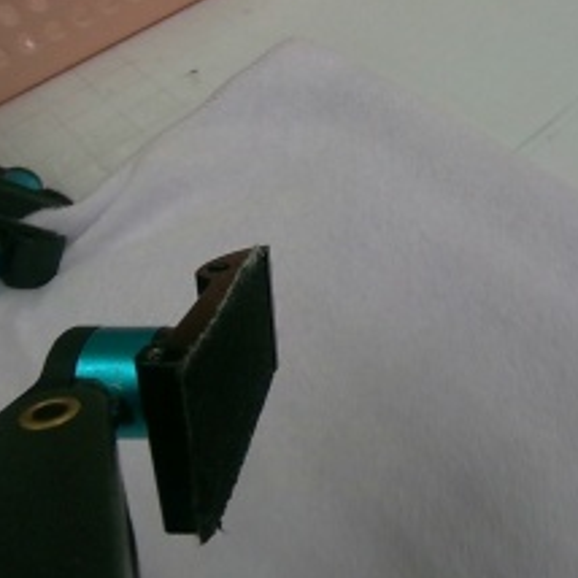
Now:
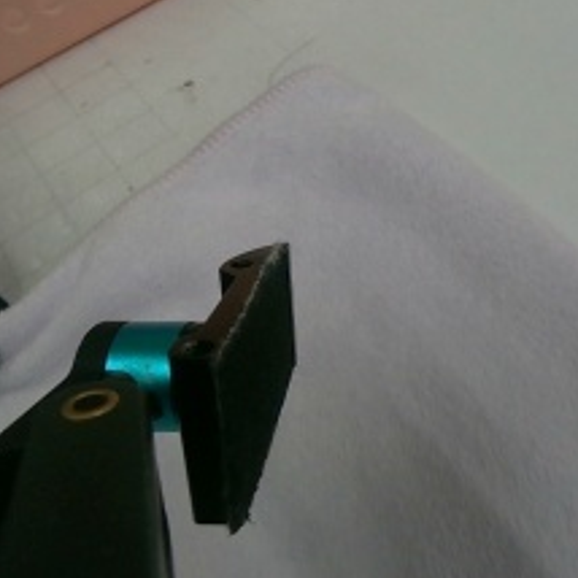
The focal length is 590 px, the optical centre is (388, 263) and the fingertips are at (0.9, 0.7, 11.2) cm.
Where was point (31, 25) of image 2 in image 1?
[66, 34]
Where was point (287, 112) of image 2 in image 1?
[278, 70]
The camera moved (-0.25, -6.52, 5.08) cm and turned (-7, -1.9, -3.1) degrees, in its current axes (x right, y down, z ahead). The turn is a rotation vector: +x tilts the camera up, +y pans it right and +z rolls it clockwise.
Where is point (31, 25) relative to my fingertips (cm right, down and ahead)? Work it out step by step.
Same point in image 1: (66, 34)
Lens distortion: small
Corrected for the turn = (66, 34) rotated by (7, 1.9, 3.1) degrees = (88, -66)
Disparity in y = -66 - 25 = -91 px
Pixels from centre = -66 - 263 = -329 px
Depth = (focal length * move down - pixels from centre * move ahead) / disparity = (590 * (-6.52) - (-329) * 5.08) / (-91) = (-3846.8 - (-1671.32)) / (-91) = -2175.48 / (-91) = 23.9 cm
Right of the camera: about -14.6 cm
Down from the camera: about -9.8 cm
From the fingertips = (right, down, depth) - fingertips = (-14.6, -9.8, 23.9) - (0.9, 0.7, 11.2) = (-15.5, -10.5, 12.7) cm
Between the fingers? no
